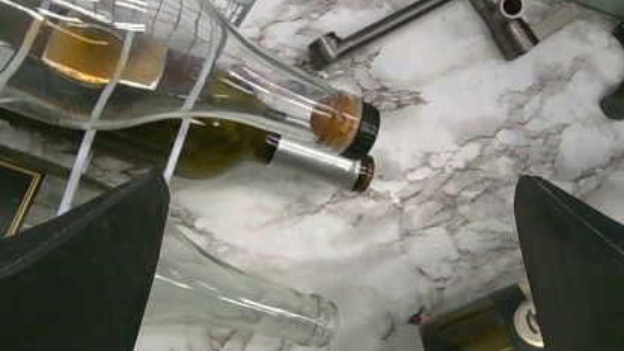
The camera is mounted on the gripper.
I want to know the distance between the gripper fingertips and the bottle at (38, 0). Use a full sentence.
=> Measured at the fingertips, my distance to the bottle at (38, 0) is 5.8 inches.
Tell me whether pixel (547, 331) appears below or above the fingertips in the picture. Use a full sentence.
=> Pixel (547, 331) appears below the fingertips in the picture.
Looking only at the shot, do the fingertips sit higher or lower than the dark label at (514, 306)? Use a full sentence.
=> In the shot, the fingertips appear higher than the dark label at (514, 306).
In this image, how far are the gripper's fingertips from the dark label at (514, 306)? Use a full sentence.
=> Measured from the fingertips, the dark label at (514, 306) is 9.2 inches away.
